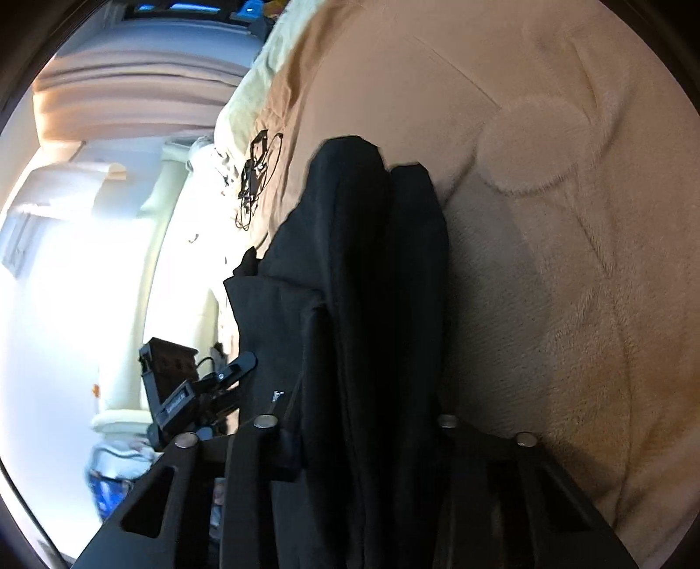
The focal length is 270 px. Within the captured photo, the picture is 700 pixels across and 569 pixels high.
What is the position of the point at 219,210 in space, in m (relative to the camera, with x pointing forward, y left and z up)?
(0.914, 0.511, 0.351)

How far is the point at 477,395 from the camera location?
0.087 meters

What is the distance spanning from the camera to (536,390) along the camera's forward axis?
0.068 m

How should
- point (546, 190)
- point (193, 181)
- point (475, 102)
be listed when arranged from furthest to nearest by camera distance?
point (193, 181) > point (475, 102) > point (546, 190)

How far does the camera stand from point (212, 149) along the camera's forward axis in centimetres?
108.5

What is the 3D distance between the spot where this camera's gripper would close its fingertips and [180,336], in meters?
1.231

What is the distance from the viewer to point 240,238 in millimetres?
840

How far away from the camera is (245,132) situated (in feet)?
2.756

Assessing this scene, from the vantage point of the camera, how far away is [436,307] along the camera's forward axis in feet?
0.309

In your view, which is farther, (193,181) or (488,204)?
(193,181)

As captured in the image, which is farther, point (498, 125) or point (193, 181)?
point (193, 181)

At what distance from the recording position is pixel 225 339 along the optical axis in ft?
2.805

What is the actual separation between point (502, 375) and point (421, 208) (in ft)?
0.231

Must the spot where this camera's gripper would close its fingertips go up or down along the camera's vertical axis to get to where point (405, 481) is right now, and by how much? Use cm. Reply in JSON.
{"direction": "down", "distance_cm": 2.4}

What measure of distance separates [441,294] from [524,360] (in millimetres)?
38

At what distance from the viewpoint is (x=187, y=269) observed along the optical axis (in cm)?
115.4

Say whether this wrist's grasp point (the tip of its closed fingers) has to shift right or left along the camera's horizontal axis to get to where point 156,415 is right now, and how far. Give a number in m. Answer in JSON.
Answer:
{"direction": "left", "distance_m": 0.206}

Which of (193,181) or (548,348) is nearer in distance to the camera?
(548,348)

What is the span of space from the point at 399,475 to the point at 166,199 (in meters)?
1.738

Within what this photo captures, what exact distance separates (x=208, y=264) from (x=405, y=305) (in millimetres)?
1098

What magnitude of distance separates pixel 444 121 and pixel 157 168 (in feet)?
6.276

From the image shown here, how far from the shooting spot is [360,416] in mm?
82

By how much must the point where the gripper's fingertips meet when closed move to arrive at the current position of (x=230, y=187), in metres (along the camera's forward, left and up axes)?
(0.794, 0.480, 0.484)

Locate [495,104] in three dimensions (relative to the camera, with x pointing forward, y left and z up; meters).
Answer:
(0.078, -0.059, 0.081)

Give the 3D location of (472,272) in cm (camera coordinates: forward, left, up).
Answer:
(9.5, -4.5, 1.1)

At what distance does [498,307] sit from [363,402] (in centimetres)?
5.6

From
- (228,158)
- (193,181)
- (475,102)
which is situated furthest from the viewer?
(193,181)
